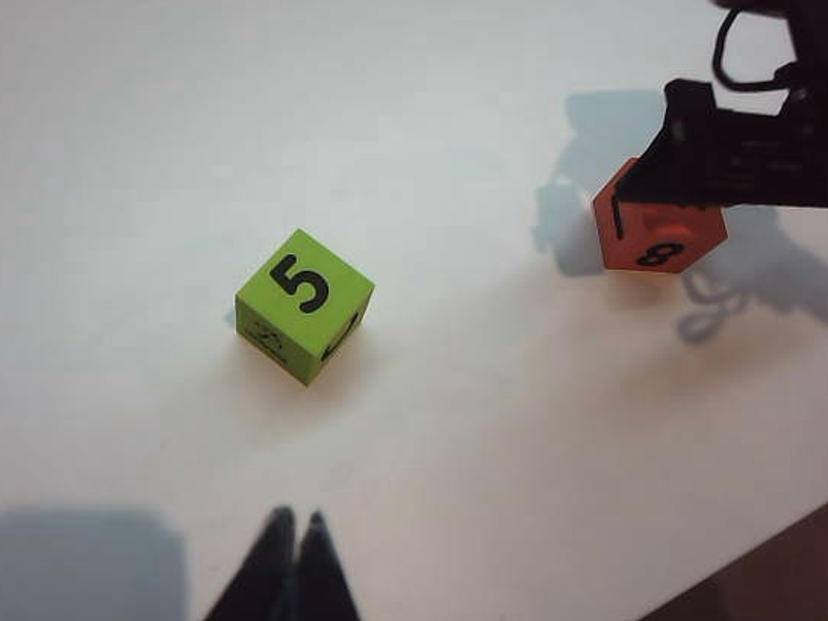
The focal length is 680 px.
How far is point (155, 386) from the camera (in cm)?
36.4
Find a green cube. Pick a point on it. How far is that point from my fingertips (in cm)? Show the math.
Where the fingertips would meet: at (299, 539), depth: about 9.5 cm
Green cube: at (301, 303), depth: about 34.0 cm
Ahead = object depth - fingertip depth = 34.0 - 9.5 = 24.5 cm
Right of the fingertips: about -2.3 cm
Down from the fingertips: about -1.8 cm
Straight-line distance = sqrt(ahead^2 + right^2 + down^2) = sqrt(24.5^2 + (-2.3)^2 + (-1.8)^2) = 24.7 cm
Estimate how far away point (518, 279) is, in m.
0.427
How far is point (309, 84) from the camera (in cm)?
46.8
